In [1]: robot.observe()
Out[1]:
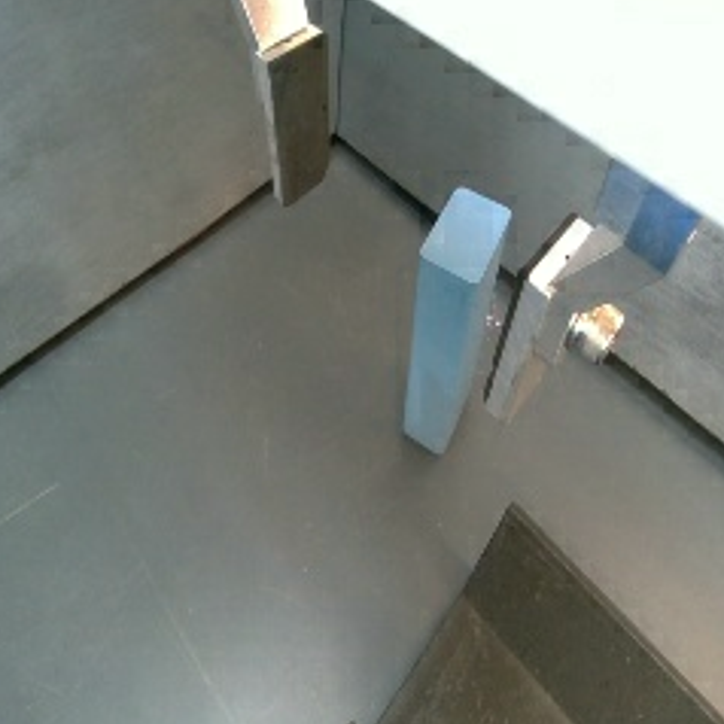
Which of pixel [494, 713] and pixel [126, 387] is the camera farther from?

Checking pixel [494, 713] against pixel [126, 387], the farther from the camera turns out to be pixel [126, 387].

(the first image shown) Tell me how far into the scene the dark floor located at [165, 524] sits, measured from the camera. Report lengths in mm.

The dark floor located at [165, 524] is at a depth of 243 millimetres.

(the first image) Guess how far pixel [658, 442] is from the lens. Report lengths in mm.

Pixel [658, 442] appears at a camera distance of 267 millimetres.

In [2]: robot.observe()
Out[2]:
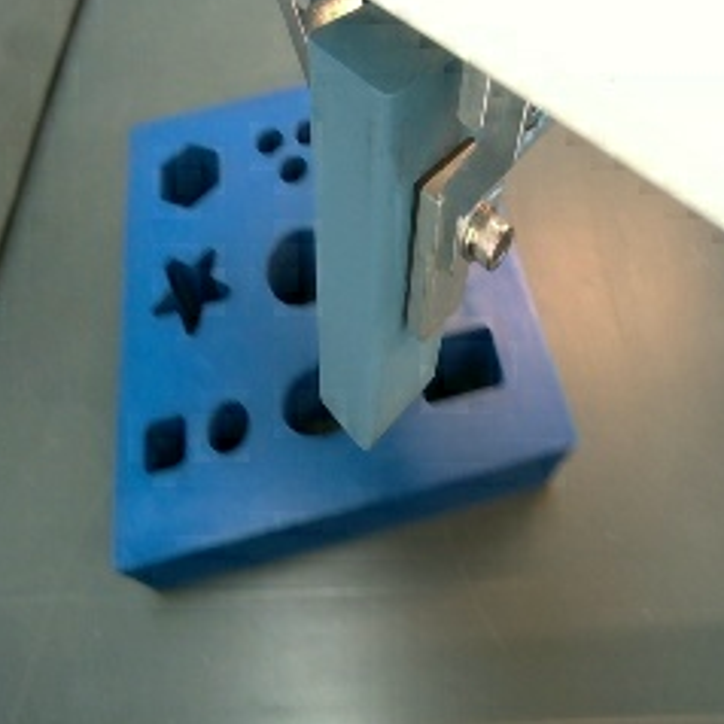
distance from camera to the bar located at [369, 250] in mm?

The bar located at [369, 250] lies at roughly 125 millimetres from the camera.

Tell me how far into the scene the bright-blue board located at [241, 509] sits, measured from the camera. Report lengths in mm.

The camera is separated from the bright-blue board located at [241, 509] by 229 millimetres.

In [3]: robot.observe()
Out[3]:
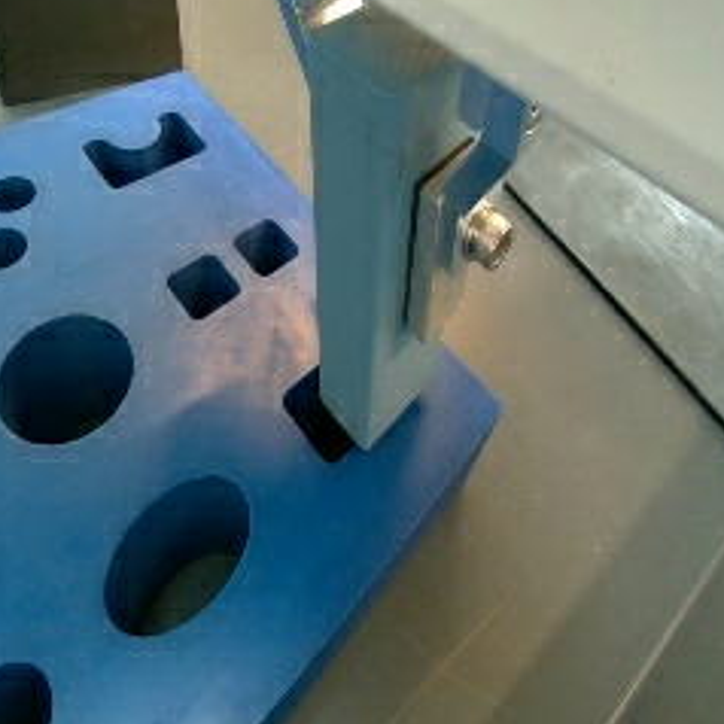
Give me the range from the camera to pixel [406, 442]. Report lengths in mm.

As far as I can tell, pixel [406, 442] is 178 millimetres from the camera.

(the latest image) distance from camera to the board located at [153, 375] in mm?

Along the camera's viewing axis, the board located at [153, 375] is 173 millimetres out.

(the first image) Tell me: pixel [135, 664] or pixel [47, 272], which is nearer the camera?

Checking pixel [135, 664] against pixel [47, 272], the one with less depth is pixel [135, 664].

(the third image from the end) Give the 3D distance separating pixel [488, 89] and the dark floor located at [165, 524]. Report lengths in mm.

Between pixel [488, 89] and the dark floor located at [165, 524], the distance is 289 millimetres.

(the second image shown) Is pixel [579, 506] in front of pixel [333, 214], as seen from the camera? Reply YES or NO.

NO

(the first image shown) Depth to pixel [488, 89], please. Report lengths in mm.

Measured from the camera, pixel [488, 89] is 327 millimetres away.

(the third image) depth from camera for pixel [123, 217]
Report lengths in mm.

The distance from the camera to pixel [123, 217] is 208 millimetres.

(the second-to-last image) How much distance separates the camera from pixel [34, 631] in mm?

Seen from the camera, pixel [34, 631] lies at a depth of 260 millimetres.

